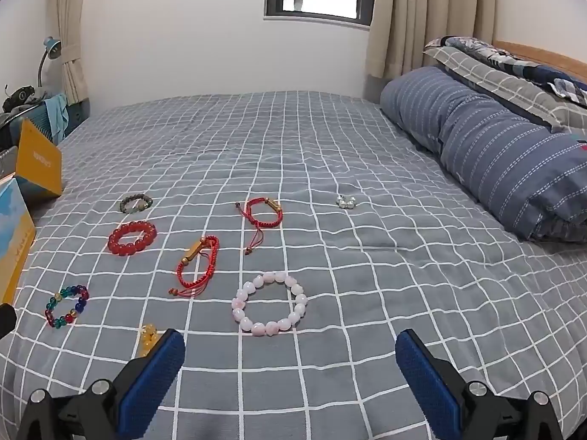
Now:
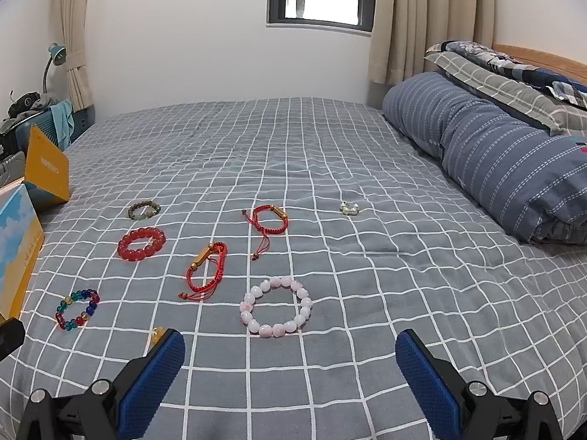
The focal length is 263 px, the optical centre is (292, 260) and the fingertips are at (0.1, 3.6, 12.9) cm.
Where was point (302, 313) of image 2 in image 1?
[297, 310]
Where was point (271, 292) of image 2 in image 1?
[264, 288]
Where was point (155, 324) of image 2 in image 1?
[144, 322]
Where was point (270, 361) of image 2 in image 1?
[263, 360]
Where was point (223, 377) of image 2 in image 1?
[213, 378]
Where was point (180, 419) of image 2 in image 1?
[169, 421]
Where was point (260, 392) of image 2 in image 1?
[252, 393]
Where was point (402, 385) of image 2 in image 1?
[402, 386]
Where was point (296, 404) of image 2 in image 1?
[290, 407]
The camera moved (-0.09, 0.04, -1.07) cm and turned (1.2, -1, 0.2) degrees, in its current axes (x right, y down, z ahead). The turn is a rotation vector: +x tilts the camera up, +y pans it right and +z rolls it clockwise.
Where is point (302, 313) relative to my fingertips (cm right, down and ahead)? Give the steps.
Match in image 1: (297, 310)
Lens distortion: small
Corrected for the turn = (297, 310) rotated by (-1.2, 1, -0.2) degrees = (302, 316)
Disparity in y = 316 - 313 = 3 px, too small to triangulate
Estimated depth ~ 24.9 cm
Right of the camera = (x - centre x) * depth / focal length = (302 - 292) * 24.9 / 263 = 0.9 cm
Down from the camera = (y - centre y) * depth / focal length = (313 - 260) * 24.9 / 263 = 5.0 cm
Offset = (right, down, depth) - fingertips = (0.9, 5.0, 24.9) - (0.1, 3.6, 12.9) = (0.8, 1.4, 12.0) cm
Would closing now pinch that exact spot? no
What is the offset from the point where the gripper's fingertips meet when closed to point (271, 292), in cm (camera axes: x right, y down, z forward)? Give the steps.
Match in image 1: (264, 288)
Lens distortion: small
Corrected for the turn = (264, 288) rotated by (-1.2, 1, -0.2) degrees = (269, 294)
Disparity in x = 269 - 271 = -2 px, too small to triangulate
Estimated depth ~ 27.1 cm
Right of the camera = (x - centre x) * depth / focal length = (271 - 292) * 27.1 / 263 = -2.2 cm
Down from the camera = (y - centre y) * depth / focal length = (292 - 260) * 27.1 / 263 = 3.3 cm
Offset = (right, down, depth) - fingertips = (-2.2, 3.3, 27.1) - (0.1, 3.6, 12.9) = (-2.3, -0.3, 14.2) cm
Would closing now pinch that exact spot? no
